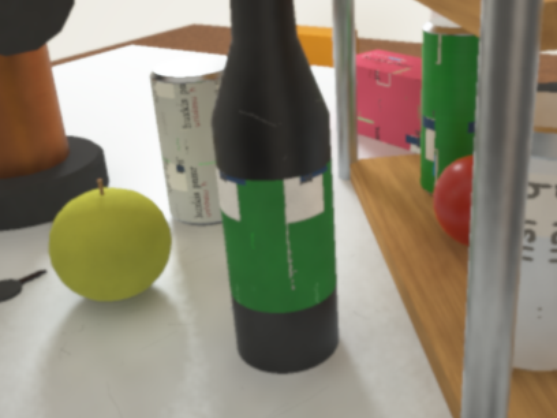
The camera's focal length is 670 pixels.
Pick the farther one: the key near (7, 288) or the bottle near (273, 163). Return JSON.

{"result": "key"}

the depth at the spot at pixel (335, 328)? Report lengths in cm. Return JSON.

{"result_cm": 37.8}

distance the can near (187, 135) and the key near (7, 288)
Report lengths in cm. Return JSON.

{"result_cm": 16.0}

